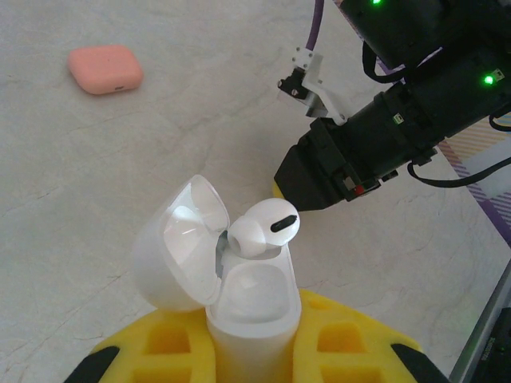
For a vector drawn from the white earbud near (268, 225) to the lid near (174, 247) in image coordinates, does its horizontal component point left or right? left
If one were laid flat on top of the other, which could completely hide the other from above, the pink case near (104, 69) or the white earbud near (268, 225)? the pink case
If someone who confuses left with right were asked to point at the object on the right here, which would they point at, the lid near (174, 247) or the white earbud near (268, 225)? the lid
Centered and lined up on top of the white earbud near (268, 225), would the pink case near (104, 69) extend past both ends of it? yes
